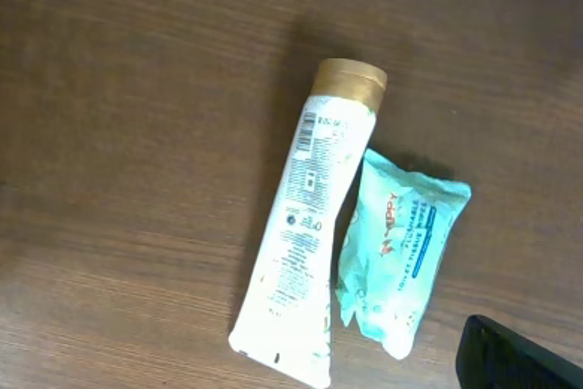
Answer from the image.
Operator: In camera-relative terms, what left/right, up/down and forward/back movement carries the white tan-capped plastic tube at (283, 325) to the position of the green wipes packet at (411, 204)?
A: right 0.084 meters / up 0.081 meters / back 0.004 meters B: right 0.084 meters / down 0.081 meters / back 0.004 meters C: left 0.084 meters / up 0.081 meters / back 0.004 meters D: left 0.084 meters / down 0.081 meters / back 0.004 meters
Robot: A
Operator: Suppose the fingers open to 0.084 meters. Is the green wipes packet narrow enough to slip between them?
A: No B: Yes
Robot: B
